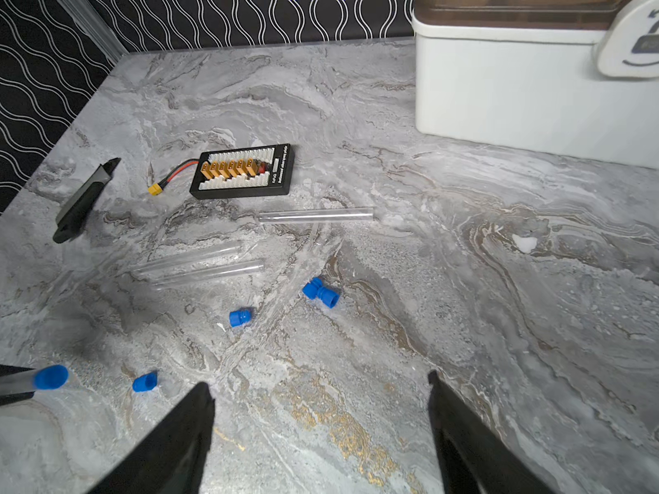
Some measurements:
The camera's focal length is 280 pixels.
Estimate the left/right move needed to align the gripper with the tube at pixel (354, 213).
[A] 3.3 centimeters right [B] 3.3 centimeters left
A

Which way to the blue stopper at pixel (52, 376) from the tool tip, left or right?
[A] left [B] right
A

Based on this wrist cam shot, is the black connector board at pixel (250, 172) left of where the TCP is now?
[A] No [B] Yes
B

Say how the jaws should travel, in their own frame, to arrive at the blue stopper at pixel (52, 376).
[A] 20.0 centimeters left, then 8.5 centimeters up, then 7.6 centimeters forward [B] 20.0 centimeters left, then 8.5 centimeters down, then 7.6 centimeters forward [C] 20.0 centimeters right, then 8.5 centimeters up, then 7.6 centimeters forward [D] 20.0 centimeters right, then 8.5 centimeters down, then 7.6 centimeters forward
B

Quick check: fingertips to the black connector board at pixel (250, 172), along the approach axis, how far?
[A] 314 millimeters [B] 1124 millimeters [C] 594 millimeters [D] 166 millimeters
A

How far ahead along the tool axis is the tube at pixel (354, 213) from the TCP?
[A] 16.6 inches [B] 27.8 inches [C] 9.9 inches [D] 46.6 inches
C

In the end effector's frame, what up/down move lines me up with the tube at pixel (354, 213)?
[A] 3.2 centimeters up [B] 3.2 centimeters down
B

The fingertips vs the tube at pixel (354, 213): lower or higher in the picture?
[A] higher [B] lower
B

